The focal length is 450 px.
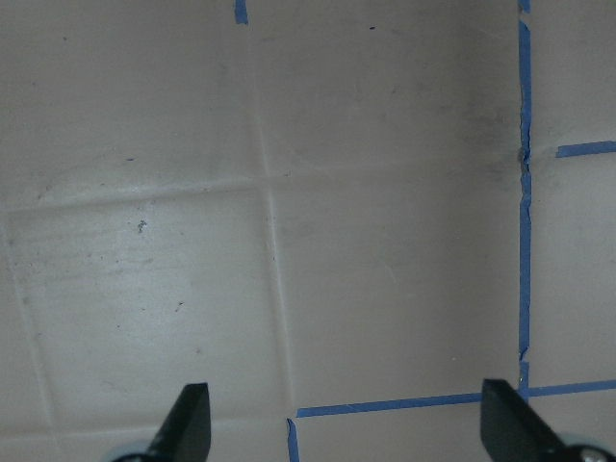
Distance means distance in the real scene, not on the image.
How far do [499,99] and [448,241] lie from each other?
132 mm

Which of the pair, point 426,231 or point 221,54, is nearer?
point 221,54

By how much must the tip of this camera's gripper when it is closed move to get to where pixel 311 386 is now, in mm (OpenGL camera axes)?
(-10, -99, -291)

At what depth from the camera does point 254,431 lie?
1.521 ft

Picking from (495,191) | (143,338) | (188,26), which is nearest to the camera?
(188,26)

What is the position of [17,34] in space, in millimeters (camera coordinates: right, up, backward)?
(-251, 169, -382)

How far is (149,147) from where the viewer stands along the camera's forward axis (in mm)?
401

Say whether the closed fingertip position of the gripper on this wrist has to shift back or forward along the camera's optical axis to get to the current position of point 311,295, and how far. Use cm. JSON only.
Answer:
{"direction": "forward", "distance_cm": 27.1}

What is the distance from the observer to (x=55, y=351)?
44.5cm

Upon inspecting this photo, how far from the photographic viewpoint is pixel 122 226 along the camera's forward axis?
0.417 meters

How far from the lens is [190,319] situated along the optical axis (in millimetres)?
437

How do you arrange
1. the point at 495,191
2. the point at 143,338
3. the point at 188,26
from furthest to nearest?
the point at 143,338 → the point at 495,191 → the point at 188,26

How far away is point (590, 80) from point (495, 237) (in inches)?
6.18

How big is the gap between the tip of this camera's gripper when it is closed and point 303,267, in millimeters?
266

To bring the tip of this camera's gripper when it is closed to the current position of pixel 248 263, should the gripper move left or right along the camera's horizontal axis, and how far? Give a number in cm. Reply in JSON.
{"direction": "left", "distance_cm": 7.0}

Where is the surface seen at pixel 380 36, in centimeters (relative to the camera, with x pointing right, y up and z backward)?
(6.0, 16.6, -38.0)

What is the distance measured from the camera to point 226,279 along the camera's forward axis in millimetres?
428

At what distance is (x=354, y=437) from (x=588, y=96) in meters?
0.393

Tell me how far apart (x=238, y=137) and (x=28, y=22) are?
201 millimetres

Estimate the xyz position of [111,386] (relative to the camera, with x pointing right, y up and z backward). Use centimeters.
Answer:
(-20.2, -15.8, -45.3)

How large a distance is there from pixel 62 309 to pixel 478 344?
0.409 m

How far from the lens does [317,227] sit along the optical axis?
0.416 meters

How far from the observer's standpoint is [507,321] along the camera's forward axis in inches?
17.12

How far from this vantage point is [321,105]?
39.2cm

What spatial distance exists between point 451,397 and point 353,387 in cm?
10.0

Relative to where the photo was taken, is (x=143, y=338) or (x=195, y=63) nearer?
(x=195, y=63)
